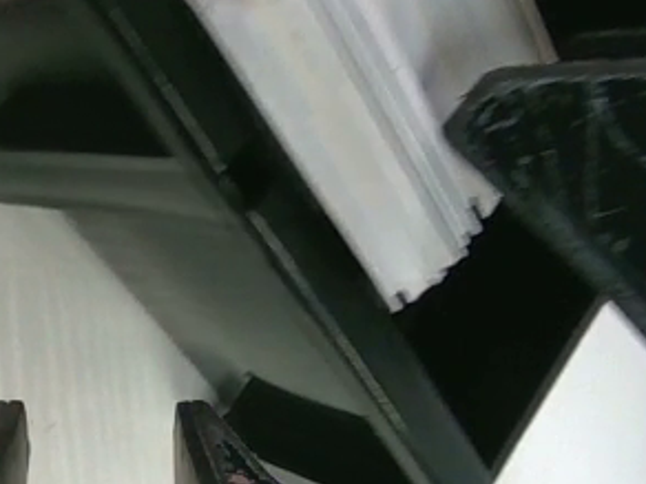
**Let me know the depth of the spot at (191, 34).
A: 10.2 cm
B: 2.2 cm
C: 4.7 cm
D: 1.0 cm**
A

**So how far away from us is the spot at (129, 339) in this picture?
A: 12.3 cm
B: 30.9 cm
C: 19.5 cm**
C

**Which has the larger depth value, the spot at (142, 246) or the spot at (228, 356)?
A: the spot at (142, 246)
B: the spot at (228, 356)**
B

**Judging by depth only, is the spot at (483, 133) nearer to the viewer than the spot at (105, 1)?
A: No
B: Yes**
A

**Calculate the distance from the spot at (142, 246) to the spot at (129, 339).
A: 10.3 cm
B: 5.0 cm**
B

**Determine whether the spot at (613, 226) is positioned at a distance of less than 9.2 cm from the camera.
A: No
B: Yes**
A

